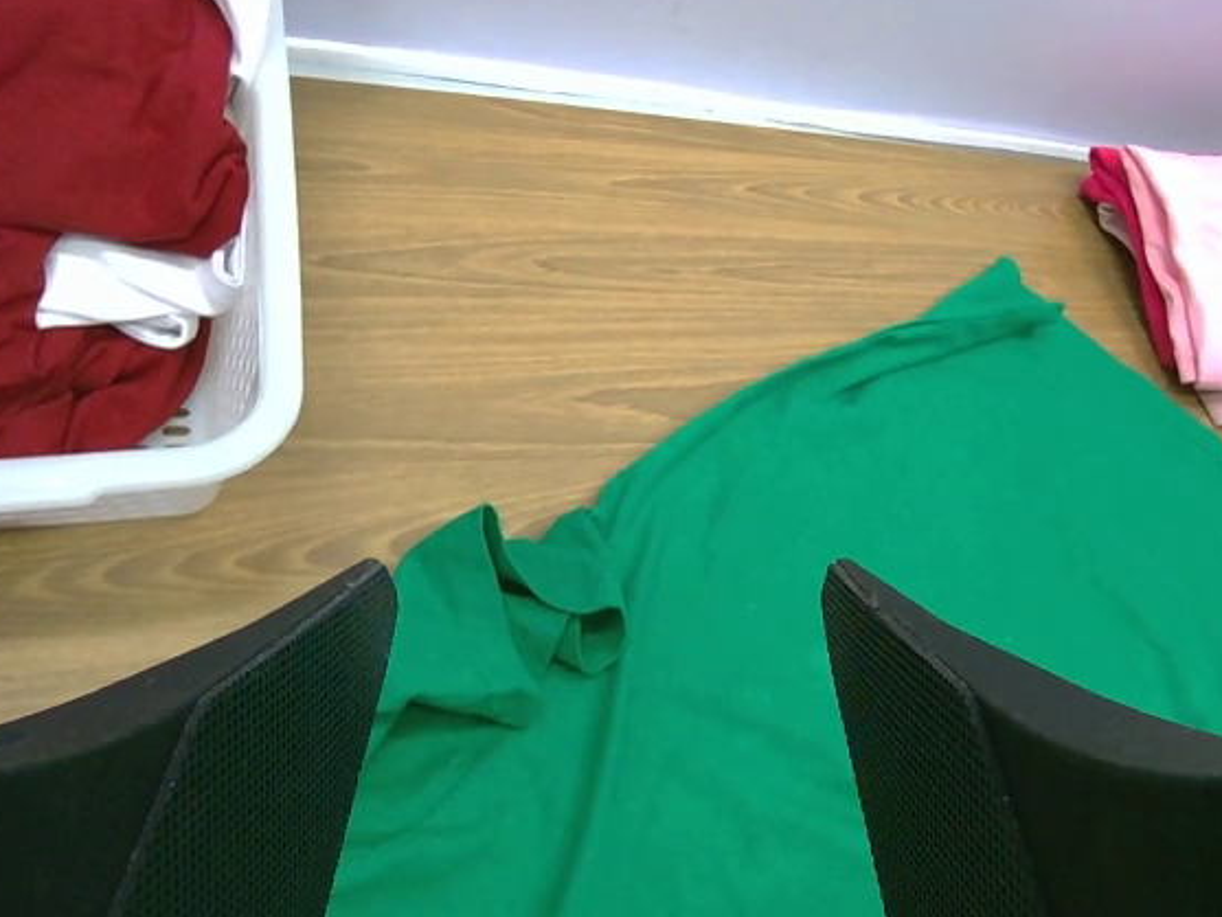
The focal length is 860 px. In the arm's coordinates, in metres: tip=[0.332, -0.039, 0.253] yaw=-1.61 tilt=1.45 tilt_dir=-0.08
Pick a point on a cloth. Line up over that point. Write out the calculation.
Cloth: at (606, 795)
Where the gripper would land: (454, 823)
Gap right in the image ≈ 0.062 m
Gap up in the image ≈ 0.013 m
Image right, in the arm's axes = (cos(yaw), sin(yaw)) = (cos(-1.61), sin(-1.61)) = (-0.039, -0.999)
Image up, in the arm's axes = (-sin(yaw), cos(yaw)) = (0.999, -0.039)
Move = gap right × image right + gap up × image up = 0.062 × (-0.039, -0.999) + 0.013 × (0.999, -0.039) = (0.011, -0.062) m
Target = tip + move = (0.332, -0.039) + (0.011, -0.062) = (0.343, -0.101) m
Length of the move = √(0.011² + (-0.062)²) = 0.063 m
Lined up before the move (within 0.02 m)? 0.063 ≥ 0.02, so no
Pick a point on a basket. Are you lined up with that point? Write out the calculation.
Basket: at (227, 439)
Where the gripper would land: (454, 823)
Gap right in the image ≈ -0.097 m
Gap up in the image ≈ 0.095 m
Image right, in the arm's axes = (cos(yaw), sin(yaw)) = (cos(-1.61), sin(-1.61)) = (-0.039, -0.999)
Image up, in the arm's axes = (-sin(yaw), cos(yaw)) = (0.999, -0.039)
Move = gap right × image right + gap up × image up = -0.097 × (-0.039, -0.999) + 0.095 × (0.999, -0.039) = (0.099, 0.093) m
Target = tip + move = (0.332, -0.039) + (0.099, 0.093) = (0.431, 0.054) m
Length of the move = √(0.099² + 0.093²) = 0.136 m
Lined up (within 0.02 m)? 0.136 ≥ 0.02, so no
